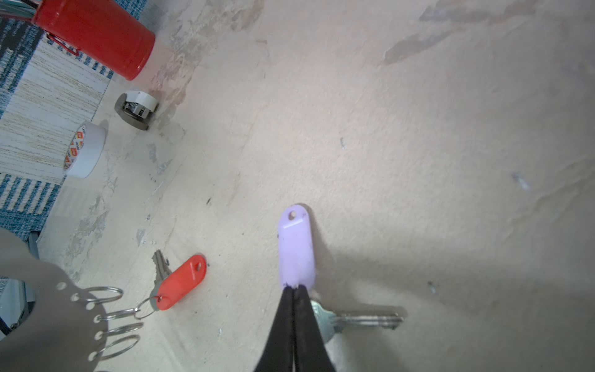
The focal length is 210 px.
From the camera's point of view, how much farther is the point at (262, 46) than the point at (523, 340)? Measure in centimetres. Return JSON. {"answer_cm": 12.3}
From the camera's point of view, how much farther is the point at (271, 116) than the point at (409, 332)? Measure in centimetres. Return JSON. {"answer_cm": 7.6}
From the camera's point of view, how much farther is the point at (269, 121) than the point at (278, 316)? Measure in centimetres. Return JSON. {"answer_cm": 8.8}
How much distance separates the camera from the point at (475, 84)? Measure in centimetres. Return JSON. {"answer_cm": 10.1}
How far is the point at (523, 340) from the point at (262, 46)? Measure in centimetres. Return JSON. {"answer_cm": 23.9}
